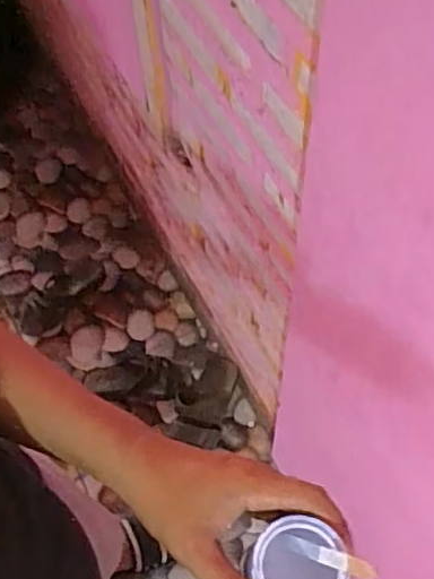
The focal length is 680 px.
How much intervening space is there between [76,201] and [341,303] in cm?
130.9

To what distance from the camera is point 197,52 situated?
2.978 ft

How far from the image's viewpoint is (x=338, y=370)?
32.98 inches

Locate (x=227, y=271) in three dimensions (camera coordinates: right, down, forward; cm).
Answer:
(2.0, -3.2, 126.2)

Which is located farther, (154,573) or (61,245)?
(61,245)

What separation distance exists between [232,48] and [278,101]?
0.107 meters

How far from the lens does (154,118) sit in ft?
4.006

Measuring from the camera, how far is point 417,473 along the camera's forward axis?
0.722m

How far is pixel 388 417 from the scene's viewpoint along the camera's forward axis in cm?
75.0

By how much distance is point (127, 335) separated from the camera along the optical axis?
5.453 feet

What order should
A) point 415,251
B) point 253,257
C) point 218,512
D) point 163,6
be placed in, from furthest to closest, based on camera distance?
point 253,257, point 163,6, point 415,251, point 218,512

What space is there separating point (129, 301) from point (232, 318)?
409 mm

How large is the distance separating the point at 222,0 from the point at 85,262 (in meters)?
1.104

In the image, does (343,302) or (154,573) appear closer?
(343,302)

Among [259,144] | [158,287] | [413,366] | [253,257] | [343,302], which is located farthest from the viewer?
[158,287]

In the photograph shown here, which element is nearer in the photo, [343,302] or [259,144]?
[343,302]

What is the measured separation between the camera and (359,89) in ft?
1.845

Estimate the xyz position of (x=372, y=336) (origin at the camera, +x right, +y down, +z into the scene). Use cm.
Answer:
(15.8, 4.8, 69.1)

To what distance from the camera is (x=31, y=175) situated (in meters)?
1.966

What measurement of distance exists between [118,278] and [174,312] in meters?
0.186

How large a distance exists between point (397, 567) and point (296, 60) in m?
0.675

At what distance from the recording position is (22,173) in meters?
1.978

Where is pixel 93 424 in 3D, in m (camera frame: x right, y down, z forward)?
(-0.081, 0.089, 0.443)
